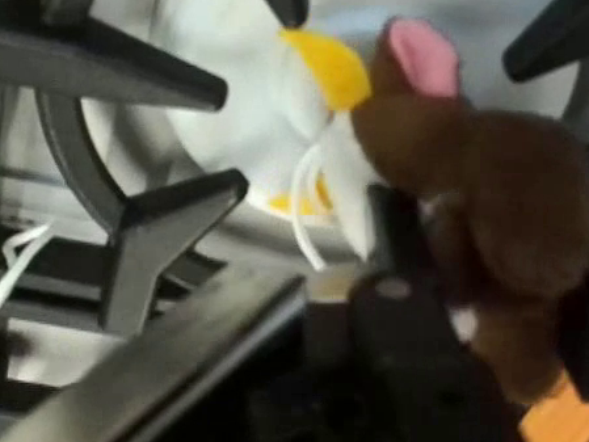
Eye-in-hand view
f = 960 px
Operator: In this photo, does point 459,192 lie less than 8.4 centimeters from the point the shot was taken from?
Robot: No
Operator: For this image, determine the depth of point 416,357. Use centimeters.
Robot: 10.6 centimeters
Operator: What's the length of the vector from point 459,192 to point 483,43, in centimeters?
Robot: 3.2 centimeters
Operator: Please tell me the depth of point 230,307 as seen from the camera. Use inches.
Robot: 4.9 inches
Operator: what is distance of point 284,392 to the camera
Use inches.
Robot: 4.6 inches
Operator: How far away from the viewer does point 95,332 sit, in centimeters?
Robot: 22.7 centimeters
